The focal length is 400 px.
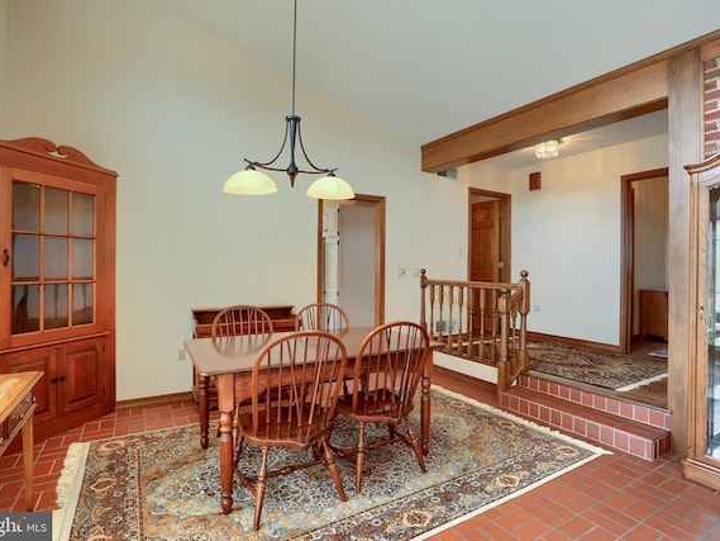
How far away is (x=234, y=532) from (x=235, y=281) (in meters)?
2.57

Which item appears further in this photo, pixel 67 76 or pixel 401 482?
pixel 67 76

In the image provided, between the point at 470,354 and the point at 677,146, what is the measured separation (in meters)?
2.47

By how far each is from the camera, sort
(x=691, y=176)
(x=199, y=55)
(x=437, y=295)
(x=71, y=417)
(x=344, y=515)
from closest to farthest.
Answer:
(x=344, y=515) → (x=691, y=176) → (x=71, y=417) → (x=199, y=55) → (x=437, y=295)

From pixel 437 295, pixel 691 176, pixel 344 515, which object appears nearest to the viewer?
pixel 344 515

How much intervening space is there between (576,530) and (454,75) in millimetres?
3491

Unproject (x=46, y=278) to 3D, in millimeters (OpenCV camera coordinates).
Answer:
(-2316, 56, 2993)

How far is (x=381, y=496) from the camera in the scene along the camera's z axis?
215 cm

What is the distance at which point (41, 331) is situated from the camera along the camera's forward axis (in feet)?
9.58

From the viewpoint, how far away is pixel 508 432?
2984 millimetres

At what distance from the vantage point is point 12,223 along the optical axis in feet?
8.98

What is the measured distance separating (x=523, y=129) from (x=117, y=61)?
372 cm

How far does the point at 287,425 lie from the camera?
2.09 m

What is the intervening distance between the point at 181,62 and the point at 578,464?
467 cm

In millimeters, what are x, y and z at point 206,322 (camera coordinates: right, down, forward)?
(-1433, 488, 3764)

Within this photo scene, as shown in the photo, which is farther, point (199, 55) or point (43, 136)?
point (199, 55)

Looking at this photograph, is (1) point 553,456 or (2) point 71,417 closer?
(1) point 553,456

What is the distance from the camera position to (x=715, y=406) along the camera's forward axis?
2.38 metres

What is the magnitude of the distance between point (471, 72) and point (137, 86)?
3007 millimetres

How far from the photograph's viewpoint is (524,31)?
115 inches

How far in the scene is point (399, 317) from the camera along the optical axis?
5145 mm

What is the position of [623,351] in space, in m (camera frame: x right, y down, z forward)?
(3.20, 0.98, 4.73)

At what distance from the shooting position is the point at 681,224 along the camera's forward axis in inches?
102
